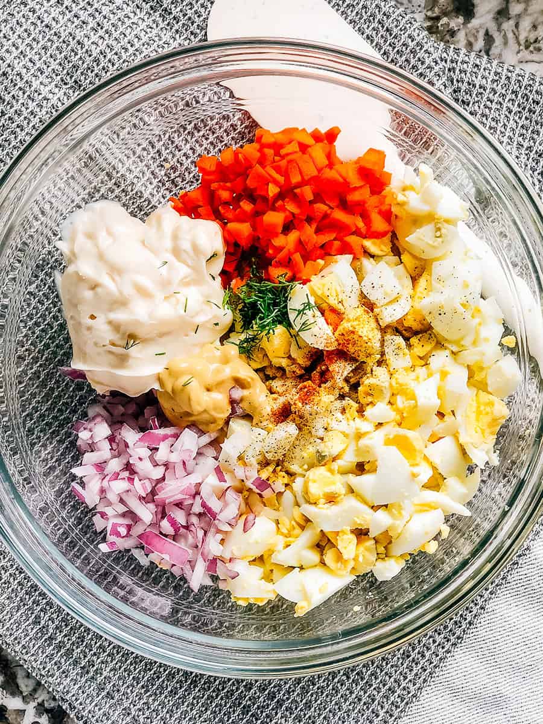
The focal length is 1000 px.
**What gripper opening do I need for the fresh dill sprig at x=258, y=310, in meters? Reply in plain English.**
The span of the fresh dill sprig at x=258, y=310 from edge to edge is 0.036 m.

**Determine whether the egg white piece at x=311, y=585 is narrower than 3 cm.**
Yes.

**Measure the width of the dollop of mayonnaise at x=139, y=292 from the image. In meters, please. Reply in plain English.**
The true width of the dollop of mayonnaise at x=139, y=292 is 0.071 m.

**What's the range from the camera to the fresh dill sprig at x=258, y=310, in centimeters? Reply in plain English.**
Relative to the camera, the fresh dill sprig at x=258, y=310 sits at a depth of 42.8 cm.

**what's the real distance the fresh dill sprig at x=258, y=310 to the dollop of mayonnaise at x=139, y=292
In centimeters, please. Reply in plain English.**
In the real scene, the fresh dill sprig at x=258, y=310 and the dollop of mayonnaise at x=139, y=292 are separated by 5.3 cm, point to point.

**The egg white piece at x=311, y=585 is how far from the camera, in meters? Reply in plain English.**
Measured from the camera, the egg white piece at x=311, y=585 is 0.419 m away.

